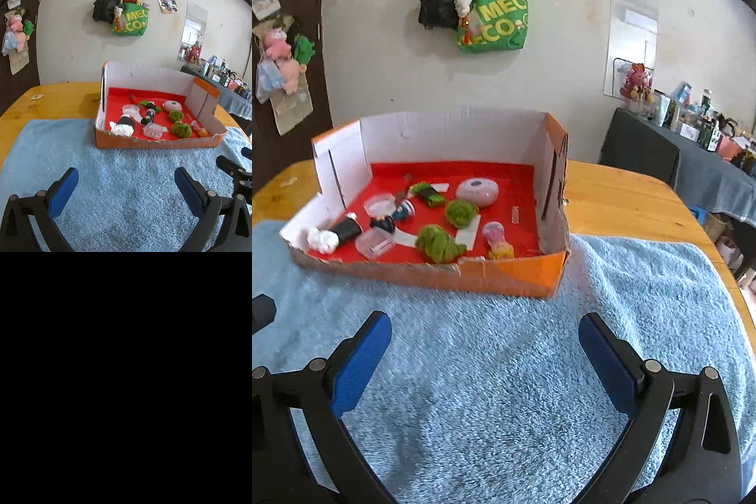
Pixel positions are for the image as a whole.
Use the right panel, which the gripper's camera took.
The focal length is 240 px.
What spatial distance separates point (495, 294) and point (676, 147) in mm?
808

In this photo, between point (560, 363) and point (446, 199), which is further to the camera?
point (446, 199)

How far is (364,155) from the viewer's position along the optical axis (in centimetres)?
28.2

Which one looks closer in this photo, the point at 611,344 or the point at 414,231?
the point at 611,344

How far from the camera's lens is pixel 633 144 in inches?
35.16

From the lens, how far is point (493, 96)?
1115mm

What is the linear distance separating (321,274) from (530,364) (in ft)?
0.698

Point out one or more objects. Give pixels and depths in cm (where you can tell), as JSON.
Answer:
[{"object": "light blue towel", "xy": [494, 372], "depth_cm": 14.6}, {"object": "clear cup", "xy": [375, 242]}, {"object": "orange cardboard box", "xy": [509, 274], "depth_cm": 17.4}, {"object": "black-and-white doll", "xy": [334, 235], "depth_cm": 19.9}, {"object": "round wooden table", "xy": [621, 194], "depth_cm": 35.0}, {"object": "cluttered side table", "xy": [718, 170]}]

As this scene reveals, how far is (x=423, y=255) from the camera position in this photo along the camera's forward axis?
0.214 metres

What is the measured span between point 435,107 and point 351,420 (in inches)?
57.35

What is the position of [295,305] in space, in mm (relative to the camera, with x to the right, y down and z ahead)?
(-198, 53, 160)

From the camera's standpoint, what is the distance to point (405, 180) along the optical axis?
31.9 cm

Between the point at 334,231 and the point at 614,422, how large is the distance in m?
0.299

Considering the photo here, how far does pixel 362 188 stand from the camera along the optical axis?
0.292 meters

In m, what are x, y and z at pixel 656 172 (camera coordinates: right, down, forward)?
(0.578, -0.289, 0.730)

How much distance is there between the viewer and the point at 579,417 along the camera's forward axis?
0.124 meters

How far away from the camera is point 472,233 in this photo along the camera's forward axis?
23.9 cm

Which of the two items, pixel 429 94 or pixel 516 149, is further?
pixel 429 94
